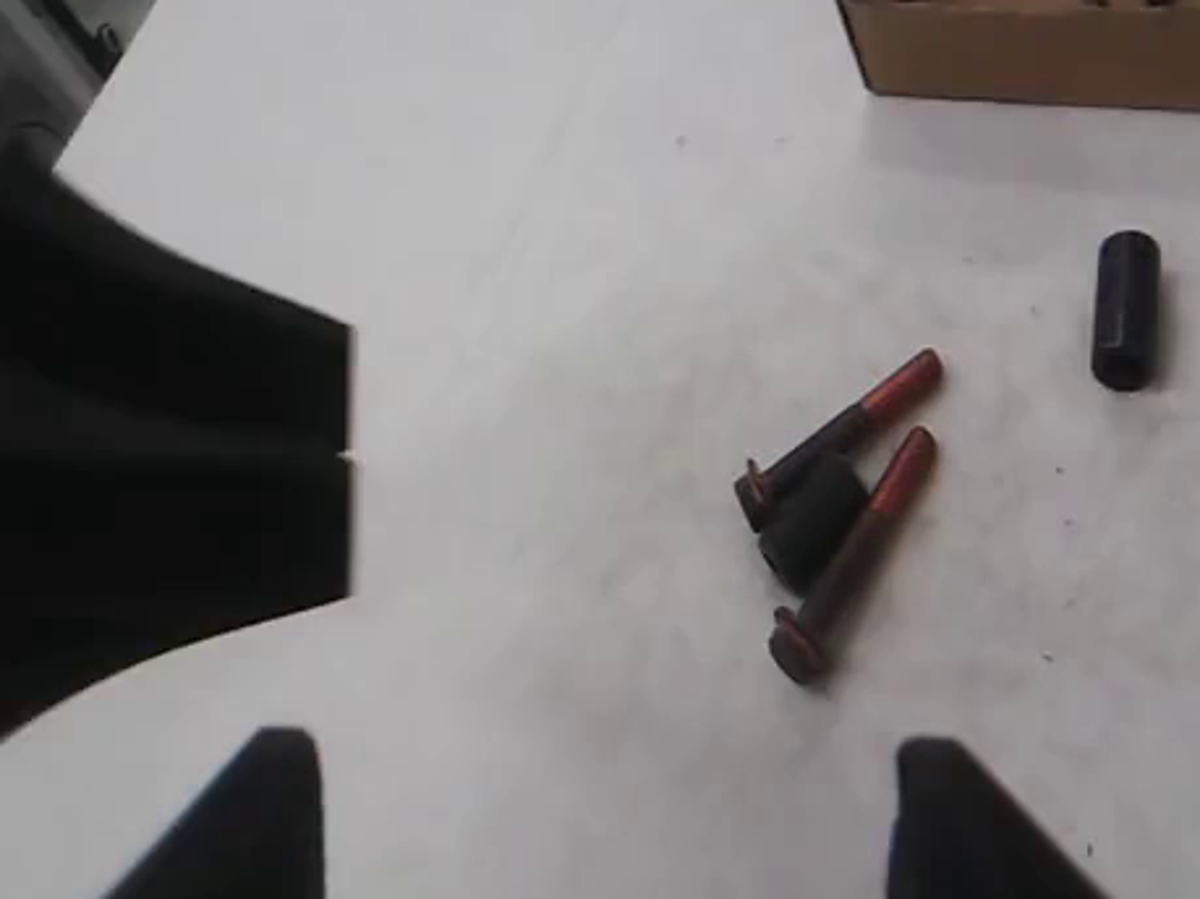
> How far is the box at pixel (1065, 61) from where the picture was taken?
38.1 cm
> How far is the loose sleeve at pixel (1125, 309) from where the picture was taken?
33.7 cm
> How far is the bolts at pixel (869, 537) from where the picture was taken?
34.5 cm
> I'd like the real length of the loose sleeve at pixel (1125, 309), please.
4.3 cm
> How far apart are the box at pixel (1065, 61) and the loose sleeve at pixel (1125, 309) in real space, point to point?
8.9 cm
